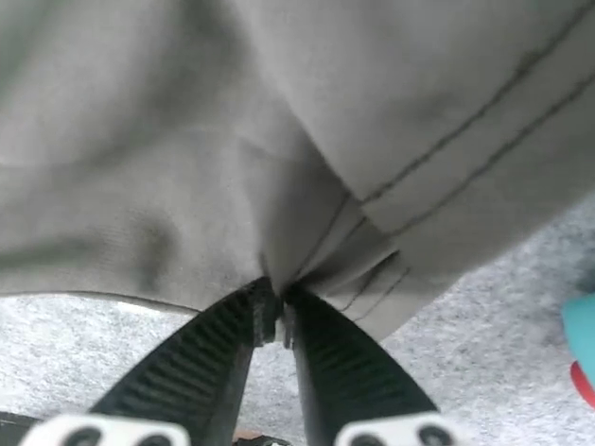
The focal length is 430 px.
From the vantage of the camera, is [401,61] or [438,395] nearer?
[401,61]

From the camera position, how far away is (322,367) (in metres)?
0.096

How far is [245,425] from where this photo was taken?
0.244 metres

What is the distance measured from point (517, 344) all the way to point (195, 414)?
14.4cm

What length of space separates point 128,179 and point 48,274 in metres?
0.050

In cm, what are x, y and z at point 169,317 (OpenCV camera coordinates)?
(-5.3, 3.9, 17.7)

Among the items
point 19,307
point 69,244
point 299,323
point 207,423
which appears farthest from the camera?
point 19,307

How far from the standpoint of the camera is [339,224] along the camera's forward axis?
0.131m

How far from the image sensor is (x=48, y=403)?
0.808 ft

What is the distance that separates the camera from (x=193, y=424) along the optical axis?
79 millimetres

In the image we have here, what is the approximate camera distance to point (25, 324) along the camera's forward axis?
0.197 meters

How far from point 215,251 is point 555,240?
111mm

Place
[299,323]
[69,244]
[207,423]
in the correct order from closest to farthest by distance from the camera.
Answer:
[207,423]
[299,323]
[69,244]

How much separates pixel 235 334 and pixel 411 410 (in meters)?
0.046

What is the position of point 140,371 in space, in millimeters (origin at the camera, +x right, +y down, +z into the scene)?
(-33, 31, 91)

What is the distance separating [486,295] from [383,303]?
0.137 ft

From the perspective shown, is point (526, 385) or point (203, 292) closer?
point (203, 292)

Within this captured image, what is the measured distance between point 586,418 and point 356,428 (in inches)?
7.76

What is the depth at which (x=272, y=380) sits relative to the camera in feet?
0.690

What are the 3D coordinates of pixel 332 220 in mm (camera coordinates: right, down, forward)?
(11, -1, 131)

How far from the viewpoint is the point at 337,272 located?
0.449 feet

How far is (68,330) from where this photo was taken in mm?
196
